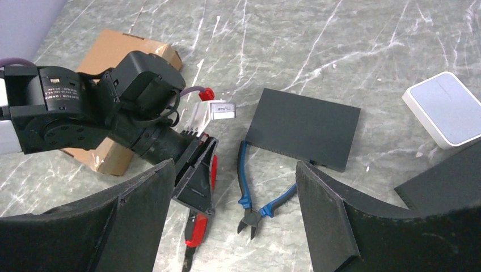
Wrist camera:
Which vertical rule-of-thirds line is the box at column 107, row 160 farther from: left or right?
right
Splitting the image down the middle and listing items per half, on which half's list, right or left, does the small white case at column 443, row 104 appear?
right
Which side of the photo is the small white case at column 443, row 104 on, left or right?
right
